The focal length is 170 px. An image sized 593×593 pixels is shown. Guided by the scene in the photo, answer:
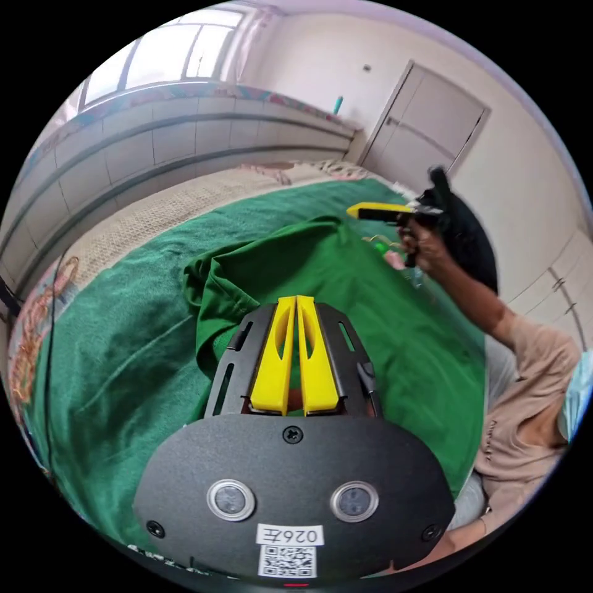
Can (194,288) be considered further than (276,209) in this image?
No

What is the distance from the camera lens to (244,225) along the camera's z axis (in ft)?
1.034

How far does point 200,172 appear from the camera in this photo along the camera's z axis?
2.689 ft

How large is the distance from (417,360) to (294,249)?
11.89 inches

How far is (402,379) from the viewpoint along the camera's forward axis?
0.772 feet

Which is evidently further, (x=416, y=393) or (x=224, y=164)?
(x=224, y=164)

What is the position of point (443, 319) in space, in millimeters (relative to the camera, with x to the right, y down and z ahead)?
(384, 44, 364)

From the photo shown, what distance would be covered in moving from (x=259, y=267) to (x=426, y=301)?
1.346 feet

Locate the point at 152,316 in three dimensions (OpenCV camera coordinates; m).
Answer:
(-0.197, 0.018, 0.185)

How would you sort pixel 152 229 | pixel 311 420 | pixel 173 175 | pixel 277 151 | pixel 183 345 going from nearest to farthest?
pixel 311 420
pixel 183 345
pixel 152 229
pixel 173 175
pixel 277 151

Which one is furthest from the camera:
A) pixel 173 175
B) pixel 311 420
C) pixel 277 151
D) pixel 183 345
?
pixel 277 151

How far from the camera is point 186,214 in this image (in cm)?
32.6

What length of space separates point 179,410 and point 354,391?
0.725ft

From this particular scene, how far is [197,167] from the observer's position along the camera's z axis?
0.777m

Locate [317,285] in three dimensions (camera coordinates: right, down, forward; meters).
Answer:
(0.033, -0.031, 0.298)

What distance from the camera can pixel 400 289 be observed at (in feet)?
1.159

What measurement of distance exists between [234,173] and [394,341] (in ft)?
2.233

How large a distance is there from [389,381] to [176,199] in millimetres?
617

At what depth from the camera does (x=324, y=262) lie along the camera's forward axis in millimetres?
329

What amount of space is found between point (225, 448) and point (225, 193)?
53.8cm

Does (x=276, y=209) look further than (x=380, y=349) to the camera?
Yes

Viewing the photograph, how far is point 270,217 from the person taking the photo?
348 millimetres

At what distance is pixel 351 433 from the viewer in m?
0.046
